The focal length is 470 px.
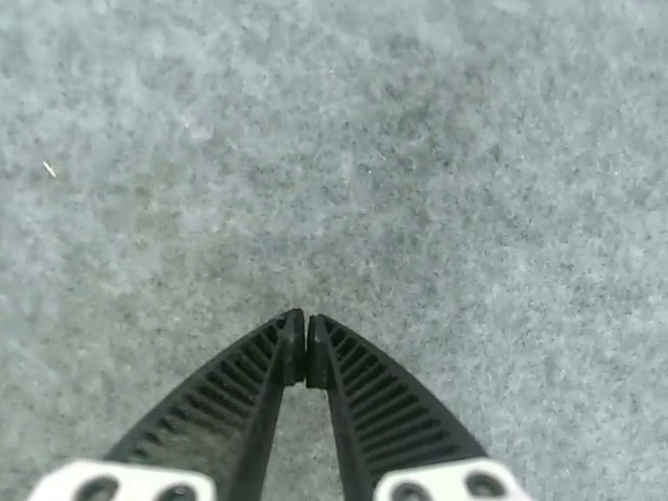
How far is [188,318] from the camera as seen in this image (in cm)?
12.7

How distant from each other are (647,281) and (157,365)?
0.577 ft

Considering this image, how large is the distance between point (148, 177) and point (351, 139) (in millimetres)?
58

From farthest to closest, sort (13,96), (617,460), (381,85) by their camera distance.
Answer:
(617,460)
(381,85)
(13,96)

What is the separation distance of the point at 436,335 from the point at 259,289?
0.194 feet

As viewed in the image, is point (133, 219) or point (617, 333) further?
point (617, 333)

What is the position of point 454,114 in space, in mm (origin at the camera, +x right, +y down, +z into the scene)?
(36, -45, 154)

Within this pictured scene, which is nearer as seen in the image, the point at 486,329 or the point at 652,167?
the point at 486,329

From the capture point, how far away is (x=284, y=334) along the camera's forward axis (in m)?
0.116

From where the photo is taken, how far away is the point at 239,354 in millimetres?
107

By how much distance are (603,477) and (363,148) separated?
0.149 metres

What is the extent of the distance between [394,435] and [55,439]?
8.8cm

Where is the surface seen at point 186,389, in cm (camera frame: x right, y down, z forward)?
(-3.2, 2.8, 9.4)

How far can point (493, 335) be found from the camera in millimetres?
158

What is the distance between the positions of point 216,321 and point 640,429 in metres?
0.164

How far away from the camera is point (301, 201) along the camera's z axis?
0.451 ft

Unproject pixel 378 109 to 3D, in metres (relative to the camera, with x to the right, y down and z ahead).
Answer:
(0.010, -0.044, 0.145)

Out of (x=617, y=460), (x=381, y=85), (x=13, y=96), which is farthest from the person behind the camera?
(x=617, y=460)

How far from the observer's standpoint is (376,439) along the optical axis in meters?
0.085

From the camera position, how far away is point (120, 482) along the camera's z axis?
7.0cm

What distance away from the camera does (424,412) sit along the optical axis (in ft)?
0.306

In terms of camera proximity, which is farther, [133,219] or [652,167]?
[652,167]

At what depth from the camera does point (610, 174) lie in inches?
6.88
